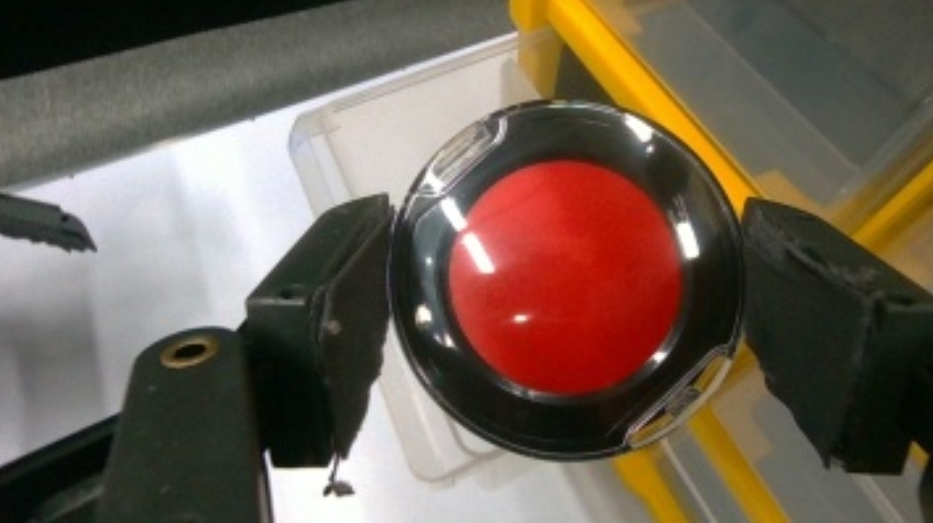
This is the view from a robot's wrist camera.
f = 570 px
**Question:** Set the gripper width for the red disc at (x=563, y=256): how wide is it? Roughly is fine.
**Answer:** 3 centimetres.

